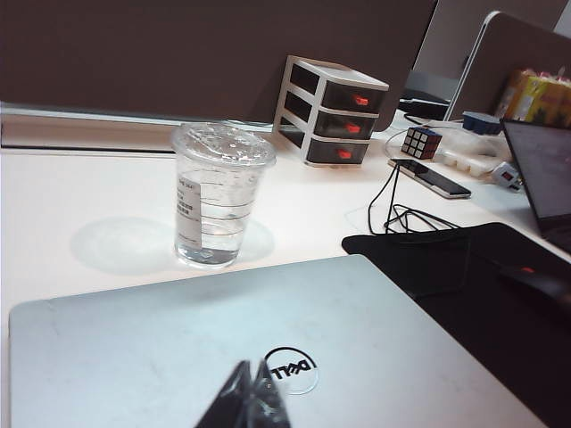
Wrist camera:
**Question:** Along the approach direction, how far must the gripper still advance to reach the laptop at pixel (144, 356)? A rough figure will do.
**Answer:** 0.12 metres.

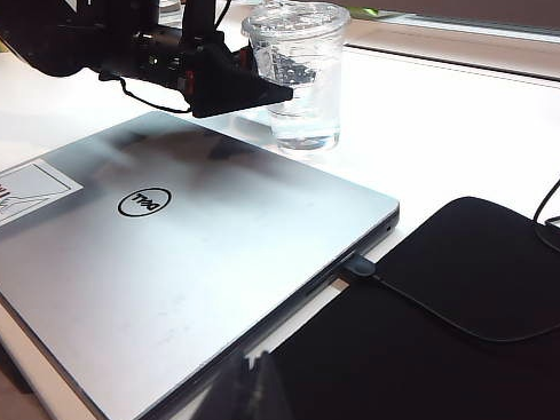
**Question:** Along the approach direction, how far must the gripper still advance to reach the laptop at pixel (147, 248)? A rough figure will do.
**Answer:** 0.21 metres.

